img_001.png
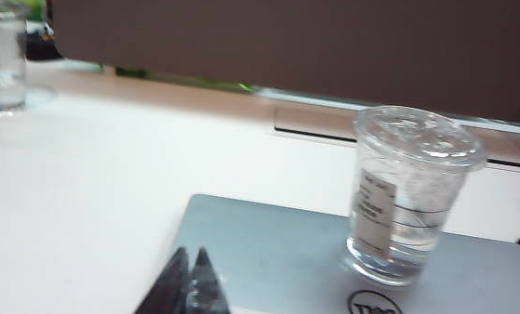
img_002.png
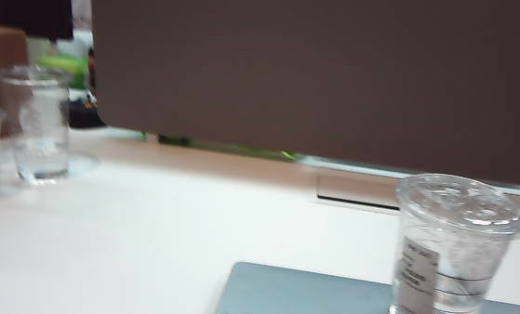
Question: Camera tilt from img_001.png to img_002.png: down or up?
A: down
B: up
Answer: B

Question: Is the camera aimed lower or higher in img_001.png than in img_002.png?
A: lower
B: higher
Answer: A

